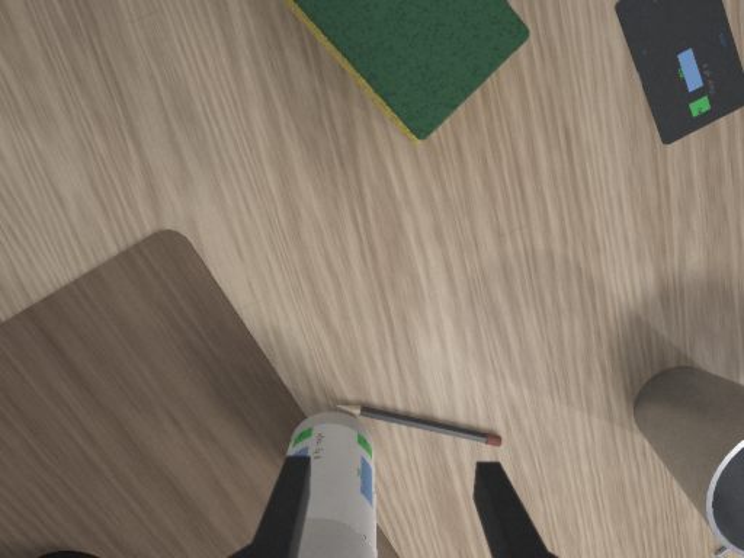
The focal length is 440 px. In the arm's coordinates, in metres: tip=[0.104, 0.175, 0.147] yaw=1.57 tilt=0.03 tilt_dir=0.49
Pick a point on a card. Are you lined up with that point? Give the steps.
Card: pixel (683, 61)
Going straight down, the gripper lands at: (379, 326)
Gap right in the picture ≈ 0.168 m
Gap up in the picture ≈ 0.165 m
Picture right, in the arm's axes = (cos(yaw), sin(yaw)) = (cos(1.57), sin(1.57)) = (0.001, 1.000)
Picture up, in the arm's axes = (-sin(yaw), cos(yaw)) = (-1.000, 0.001)
Move = gap right × picture right + gap up × picture up = 0.168 × (0.001, 1.000) + 0.165 × (-1.000, 0.001) = (-0.165, 0.168) m
Target = tip + move = (0.104, 0.175) + (-0.165, 0.168) = (-0.061, 0.343) m
Distance to move = √((-0.165)² + 0.168²) = 0.235 m
Lined up (within 0.02 m)? 0.235 ≥ 0.02, so no
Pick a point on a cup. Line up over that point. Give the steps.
Cup: pixel (699, 442)
Going straight down, the gripper lands at: (379, 326)
Gap right in the picture ≈ 0.170 m
Gap up in the picture ≈ -0.037 m
Picture right, in the arm's axes = (cos(yaw), sin(yaw)) = (cos(1.57), sin(1.57)) = (0.001, 1.000)
Picture up, in the arm's axes = (-sin(yaw), cos(yaw)) = (-1.000, 0.001)
Move = gap right × picture right + gap up × picture up = 0.170 × (0.001, 1.000) + (-0.037) × (-1.000, 0.001) = (0.037, 0.170) m
Target = tip + move = (0.104, 0.175) + (0.037, 0.170) = (0.141, 0.345) m
Distance to move = √(0.037² + 0.170²) = 0.174 m
Lined up to begin with (within 0.02 m)? 0.174 ≥ 0.02, so no
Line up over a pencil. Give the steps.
Pencil: pixel (425, 425)
Going straight down, the gripper lands at: (379, 326)
Gap right in the picture ≈ 0.033 m
Gap up in the picture ≈ -0.067 m
Picture right, in the arm's axes = (cos(yaw), sin(yaw)) = (cos(1.57), sin(1.57)) = (0.001, 1.000)
Picture up, in the arm's axes = (-sin(yaw), cos(yaw)) = (-1.000, 0.001)
Move = gap right × picture right + gap up × picture up = 0.033 × (0.001, 1.000) + (-0.067) × (-1.000, 0.001) = (0.067, 0.033) m
Target = tip + move = (0.104, 0.175) + (0.067, 0.033) = (0.171, 0.208) m
Distance to move = √(0.067² + 0.033²) = 0.075 m
Lined up to begin with (within 0.02 m)? 0.075 ≥ 0.02, so no
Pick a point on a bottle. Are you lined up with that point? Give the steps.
Bottle: pixel (337, 487)
Going straight down, the gripper lands at: (379, 326)
Gap right in the picture ≈ -0.022 m
Gap up in the picture ≈ -0.062 m
Picture right, in the arm's axes = (cos(yaw), sin(yaw)) = (cos(1.57), sin(1.57)) = (0.001, 1.000)
Picture up, in the arm's axes = (-sin(yaw), cos(yaw)) = (-1.000, 0.001)
Move = gap right × picture right + gap up × picture up = -0.022 × (0.001, 1.000) + (-0.062) × (-1.000, 0.001) = (0.062, -0.022) m
Target = tip + move = (0.104, 0.175) + (0.062, -0.022) = (0.166, 0.153) m
Distance to move = √(0.062² + (-0.022)²) = 0.066 m
Lined up (within 0.02 m)? 0.066 ≥ 0.02, so no
